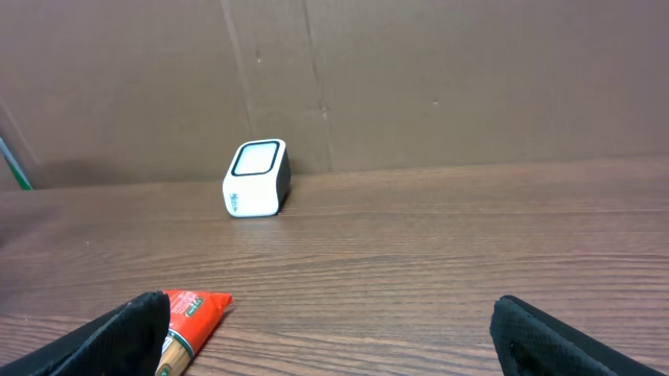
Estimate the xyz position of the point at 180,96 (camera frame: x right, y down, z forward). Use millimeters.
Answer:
(-298, -178, 665)

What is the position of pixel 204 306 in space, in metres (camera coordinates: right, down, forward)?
(-0.124, 0.117, 0.330)

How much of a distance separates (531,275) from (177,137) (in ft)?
2.20

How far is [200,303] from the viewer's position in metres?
0.33

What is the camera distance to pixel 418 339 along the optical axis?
11.53 inches

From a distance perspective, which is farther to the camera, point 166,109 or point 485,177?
point 166,109

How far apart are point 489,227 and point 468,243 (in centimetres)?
4.6

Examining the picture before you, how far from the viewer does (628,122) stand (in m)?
0.50

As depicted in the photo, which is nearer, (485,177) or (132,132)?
(485,177)

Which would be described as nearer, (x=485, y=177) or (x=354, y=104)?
(x=485, y=177)

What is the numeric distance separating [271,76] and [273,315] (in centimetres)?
41.9

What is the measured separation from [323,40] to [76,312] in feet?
1.67

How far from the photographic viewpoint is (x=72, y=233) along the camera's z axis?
590 mm

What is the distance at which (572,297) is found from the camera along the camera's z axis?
307mm

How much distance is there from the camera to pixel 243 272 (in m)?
0.42

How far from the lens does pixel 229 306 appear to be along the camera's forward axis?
36.5cm

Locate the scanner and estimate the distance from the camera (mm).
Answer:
(256, 179), 520 mm

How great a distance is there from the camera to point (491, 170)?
0.56 m
